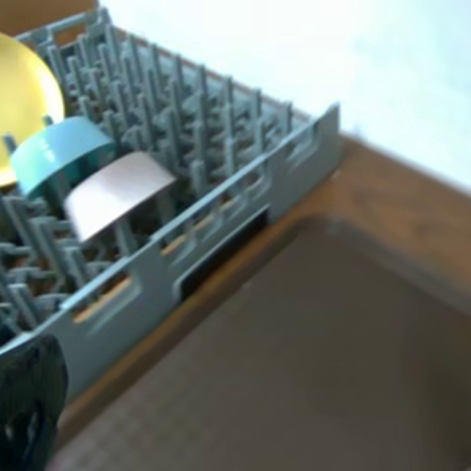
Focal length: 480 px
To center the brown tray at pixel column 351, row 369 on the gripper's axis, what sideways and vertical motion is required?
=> 5.3 cm to the right, 25.7 cm down.
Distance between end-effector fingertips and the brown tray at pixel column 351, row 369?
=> About 37.9 cm.
